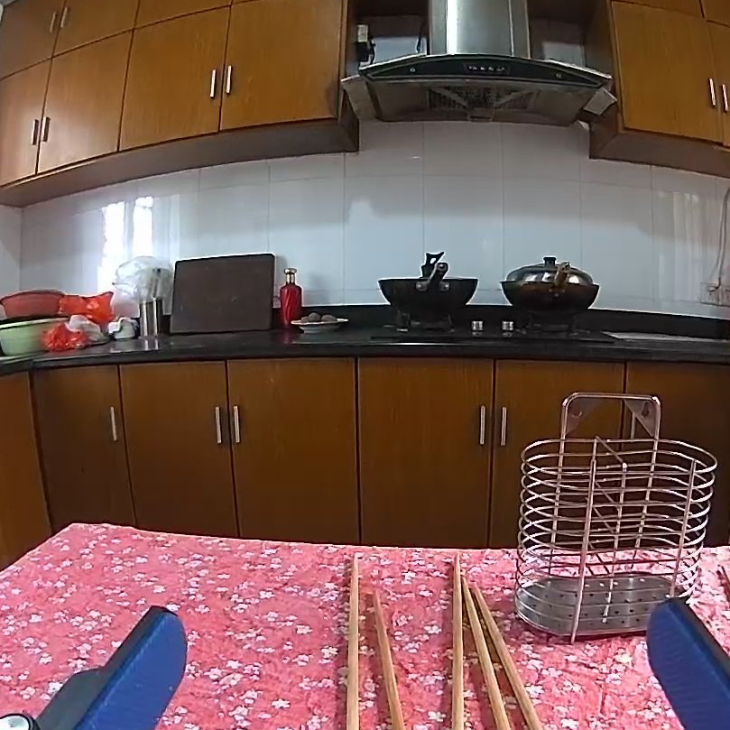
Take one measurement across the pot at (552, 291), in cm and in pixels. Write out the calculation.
True size ≈ 19.4 cm
Edge pixels: (540, 262), (563, 319)
Apparent size = sqrt((563 - 540)^2 + (319 - 262)^2) = 61 px
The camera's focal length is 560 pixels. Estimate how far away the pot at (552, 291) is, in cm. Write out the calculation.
Distance from the camera = focal length * true size / apparent size = 560 * 19.4 / 61 = 178.1 cm
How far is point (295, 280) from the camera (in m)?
1.97
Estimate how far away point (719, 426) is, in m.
1.52
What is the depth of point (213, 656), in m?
0.35
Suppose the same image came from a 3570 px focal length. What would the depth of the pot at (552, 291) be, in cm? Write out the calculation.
Distance from the camera = focal length * true size / apparent size = 3570 * 19.4 / 61 = 1135.4 cm
